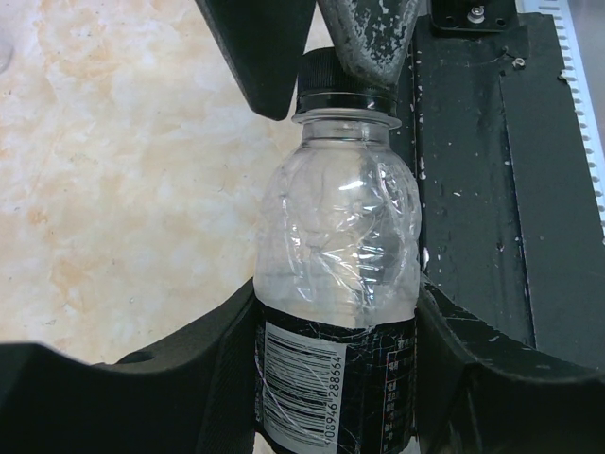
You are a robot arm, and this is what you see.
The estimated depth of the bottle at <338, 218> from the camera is 4.1 inches.
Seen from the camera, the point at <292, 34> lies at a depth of 5.4 inches.
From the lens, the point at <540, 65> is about 11.6 inches away.
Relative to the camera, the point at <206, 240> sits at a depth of 10.4 inches.
